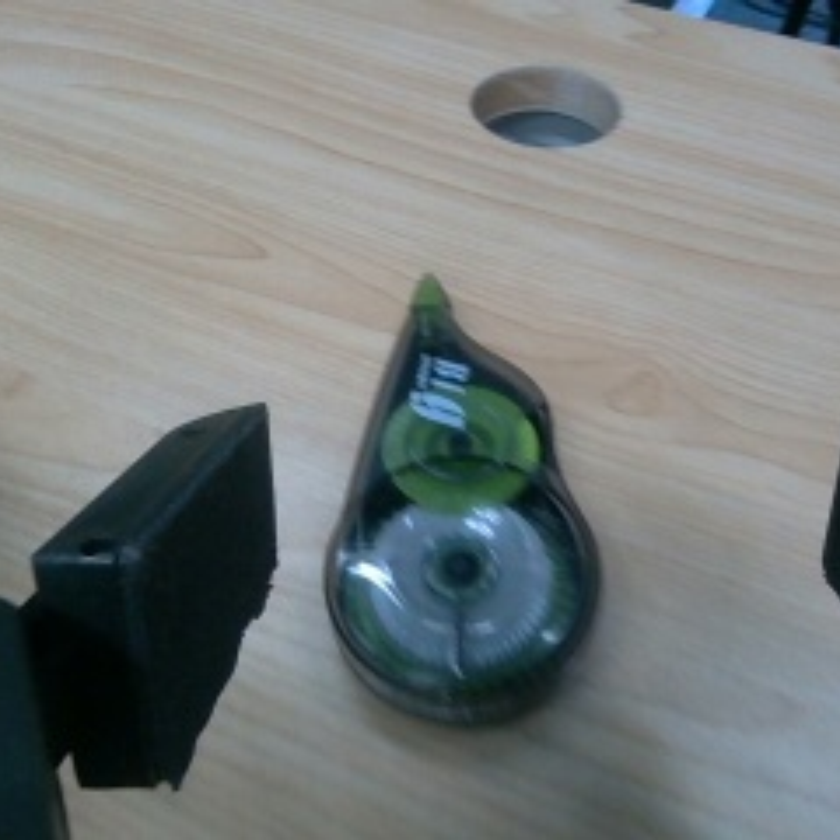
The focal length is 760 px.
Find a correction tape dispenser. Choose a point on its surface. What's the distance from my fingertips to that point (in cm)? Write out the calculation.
Where the fingertips would meet: pixel (534, 463), depth ≈ 11.2 cm
Correction tape dispenser: pixel (463, 565), depth ≈ 13.5 cm
Ahead = object depth - fingertip depth = 13.5 - 11.2 = 2.3 cm
Right of the fingertips ≈ -1.1 cm
Down from the fingertips ≈ 1.9 cm
Straight-line distance = √(ahead² + right² + down²) = √(2.3² + (-1.1)² + 1.9²) = 3.2 cm
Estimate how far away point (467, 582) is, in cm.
13.3
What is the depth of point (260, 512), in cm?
9.5
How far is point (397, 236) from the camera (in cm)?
21.0
